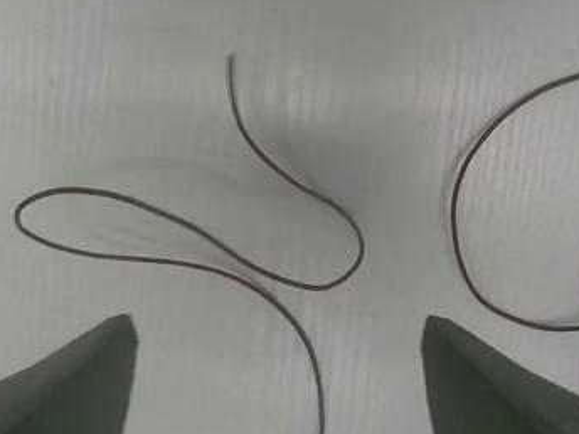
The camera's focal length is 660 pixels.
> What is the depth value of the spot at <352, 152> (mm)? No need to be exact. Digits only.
240
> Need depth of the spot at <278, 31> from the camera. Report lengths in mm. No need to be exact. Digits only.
235
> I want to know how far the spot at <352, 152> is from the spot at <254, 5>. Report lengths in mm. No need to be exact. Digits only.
62
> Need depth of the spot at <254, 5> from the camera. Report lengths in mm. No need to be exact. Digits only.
234
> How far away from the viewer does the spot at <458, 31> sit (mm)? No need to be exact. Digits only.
230
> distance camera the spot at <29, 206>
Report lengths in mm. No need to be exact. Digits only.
255
